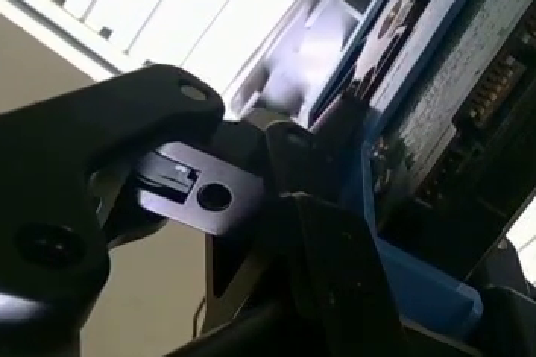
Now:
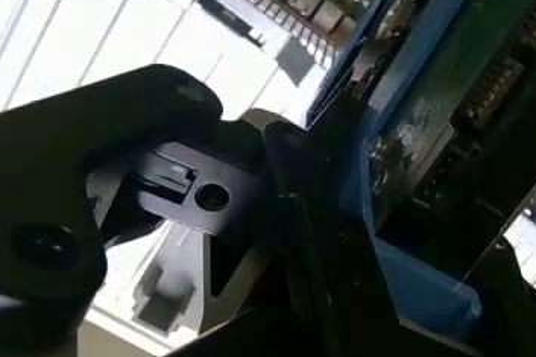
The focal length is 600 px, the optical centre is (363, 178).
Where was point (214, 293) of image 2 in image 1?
on the gripper
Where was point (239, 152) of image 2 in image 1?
on the gripper
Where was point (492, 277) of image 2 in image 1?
on the gripper
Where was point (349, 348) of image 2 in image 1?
on the gripper
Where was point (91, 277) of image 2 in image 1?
on the gripper
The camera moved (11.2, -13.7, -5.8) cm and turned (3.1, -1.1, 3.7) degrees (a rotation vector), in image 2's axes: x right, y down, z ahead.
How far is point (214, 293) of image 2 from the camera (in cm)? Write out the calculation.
Same point in image 1: it moves with the camera, so can't triangulate
Estimated depth ≈ 10.4 cm
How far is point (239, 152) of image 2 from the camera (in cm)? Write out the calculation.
Same point in image 1: it moves with the camera, so can't triangulate
Estimated depth ≈ 10.7 cm
